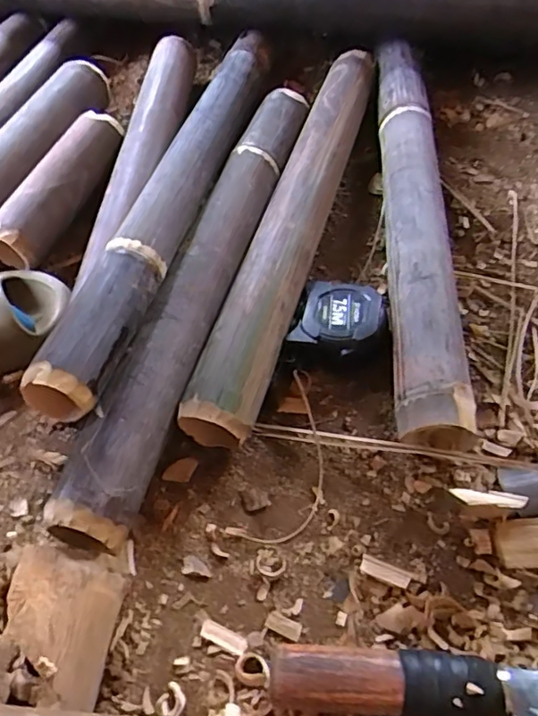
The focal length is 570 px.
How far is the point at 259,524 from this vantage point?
43.6 cm

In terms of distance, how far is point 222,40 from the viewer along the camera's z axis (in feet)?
2.66

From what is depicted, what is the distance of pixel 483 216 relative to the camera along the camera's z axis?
0.62 metres

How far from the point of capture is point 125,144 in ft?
2.05

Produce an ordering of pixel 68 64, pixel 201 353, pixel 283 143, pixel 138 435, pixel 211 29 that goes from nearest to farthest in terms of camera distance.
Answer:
pixel 138 435, pixel 201 353, pixel 283 143, pixel 68 64, pixel 211 29

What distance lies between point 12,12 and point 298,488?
2.535ft

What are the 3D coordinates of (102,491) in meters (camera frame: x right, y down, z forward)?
(-0.114, 0.092, 0.393)

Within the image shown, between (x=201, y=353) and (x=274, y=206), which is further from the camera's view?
(x=274, y=206)

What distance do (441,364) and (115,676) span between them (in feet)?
1.03

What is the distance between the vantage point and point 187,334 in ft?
1.56

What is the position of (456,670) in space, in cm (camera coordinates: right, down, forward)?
(11.2, 18.6, 34.2)

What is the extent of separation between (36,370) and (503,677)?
1.174 feet

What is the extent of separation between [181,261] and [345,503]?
252mm

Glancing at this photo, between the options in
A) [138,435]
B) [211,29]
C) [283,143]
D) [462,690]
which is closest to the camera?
[462,690]

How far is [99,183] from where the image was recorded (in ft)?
2.14

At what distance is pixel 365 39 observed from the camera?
0.78m

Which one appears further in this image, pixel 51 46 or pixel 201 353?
pixel 51 46

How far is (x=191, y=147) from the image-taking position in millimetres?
583

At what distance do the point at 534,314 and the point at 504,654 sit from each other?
306 millimetres

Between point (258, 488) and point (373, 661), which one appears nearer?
point (373, 661)

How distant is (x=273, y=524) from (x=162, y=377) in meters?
0.14

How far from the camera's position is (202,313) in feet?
1.60

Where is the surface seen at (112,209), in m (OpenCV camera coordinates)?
(-0.153, -0.145, 0.559)
